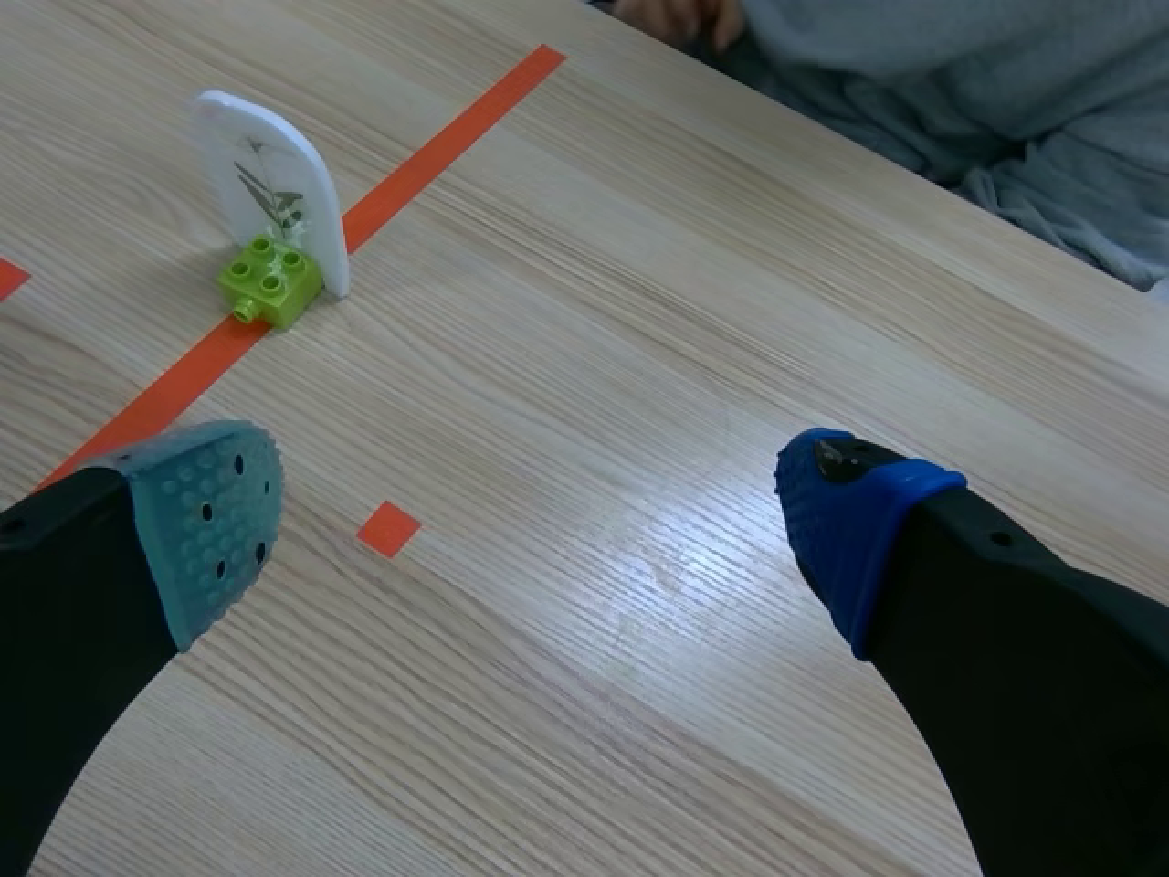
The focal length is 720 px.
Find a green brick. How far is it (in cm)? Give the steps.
Location: (269, 282)
Edges: (236, 316), (301, 252)
Size in pixels = √((301 - 236)² + (316 - 252)²) = 91 px
Real size ≈ 4.2 cm
Depth = focal length × real size / size in pixels = 720 × 4.2 / 91 = 33.2 cm
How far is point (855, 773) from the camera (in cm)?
29.6
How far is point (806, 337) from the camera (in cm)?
40.4
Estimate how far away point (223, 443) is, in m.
0.104
